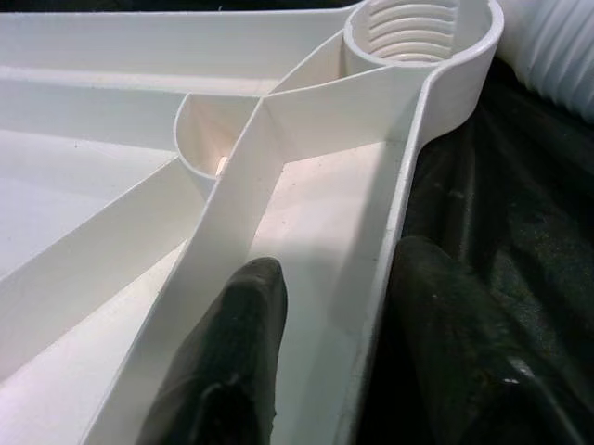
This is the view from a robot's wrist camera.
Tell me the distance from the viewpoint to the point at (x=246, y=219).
142 mm
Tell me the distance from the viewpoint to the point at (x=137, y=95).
160 mm
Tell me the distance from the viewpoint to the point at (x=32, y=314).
134 mm
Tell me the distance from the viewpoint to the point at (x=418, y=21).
160 mm
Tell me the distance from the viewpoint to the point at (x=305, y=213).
143 mm
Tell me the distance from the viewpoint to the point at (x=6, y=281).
127 mm
